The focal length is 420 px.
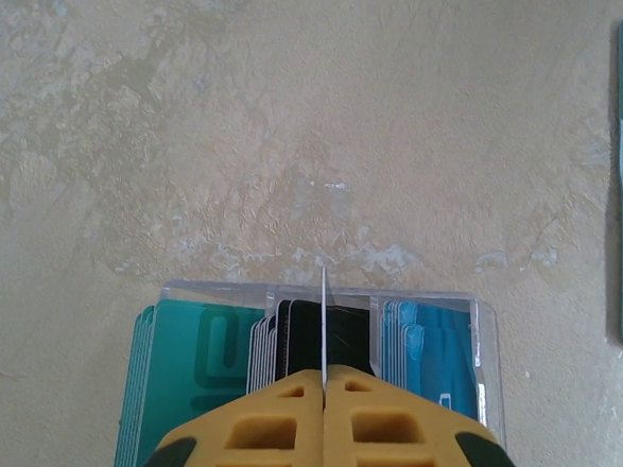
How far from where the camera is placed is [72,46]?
0.825 ft

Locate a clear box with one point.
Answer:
(488,353)

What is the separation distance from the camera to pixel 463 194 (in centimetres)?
19.0

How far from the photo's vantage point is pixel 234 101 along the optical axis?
0.223m

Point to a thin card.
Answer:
[324,316]

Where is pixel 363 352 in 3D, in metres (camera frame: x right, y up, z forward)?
(0.017, -0.038, 0.133)

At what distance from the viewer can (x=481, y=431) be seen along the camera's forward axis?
0.062 metres

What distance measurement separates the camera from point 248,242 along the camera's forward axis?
0.199 metres

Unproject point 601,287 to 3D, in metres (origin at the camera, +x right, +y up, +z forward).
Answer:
(0.122, -0.023, 0.171)

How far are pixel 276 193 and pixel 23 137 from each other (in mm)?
155

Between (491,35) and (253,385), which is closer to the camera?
(253,385)

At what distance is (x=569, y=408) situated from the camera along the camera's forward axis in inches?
6.31

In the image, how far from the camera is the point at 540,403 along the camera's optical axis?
16.2 centimetres

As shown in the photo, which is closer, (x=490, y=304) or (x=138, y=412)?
(x=138, y=412)

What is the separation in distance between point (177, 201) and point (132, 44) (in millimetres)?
108

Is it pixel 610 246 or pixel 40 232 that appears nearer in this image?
pixel 610 246

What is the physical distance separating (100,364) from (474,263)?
0.178m

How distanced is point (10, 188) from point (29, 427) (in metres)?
0.126

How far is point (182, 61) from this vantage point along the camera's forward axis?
23.6 cm
